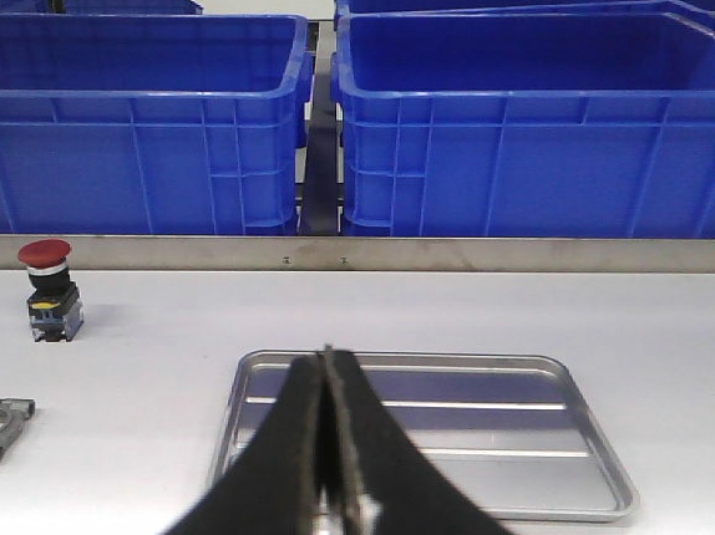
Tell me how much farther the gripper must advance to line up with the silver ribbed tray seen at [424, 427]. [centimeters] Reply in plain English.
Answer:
The along-axis distance from the fingertips to the silver ribbed tray seen at [424, 427] works out to 21.6 centimeters.
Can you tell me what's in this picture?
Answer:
A shallow grey metal tray sits on a white surface with a small dark object with a red top to its left, large blue plastic bins behind, and a blurry dark gripper in the foreground.
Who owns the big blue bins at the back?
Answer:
Can't tell from a photo.
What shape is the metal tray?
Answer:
Rectangular, with rounded corners.
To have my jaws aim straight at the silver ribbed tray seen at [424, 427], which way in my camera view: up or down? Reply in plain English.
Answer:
To point straight at the silver ribbed tray seen at [424, 427], the robot's hand shifts in its camera picture down.
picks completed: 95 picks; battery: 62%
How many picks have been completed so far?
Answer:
95 picks.
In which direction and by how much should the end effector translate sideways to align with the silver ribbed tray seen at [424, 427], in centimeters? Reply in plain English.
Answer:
In the left-right direction, the silver ribbed tray seen at [424, 427] is displaced from the claw by 6.7 centimeters right.
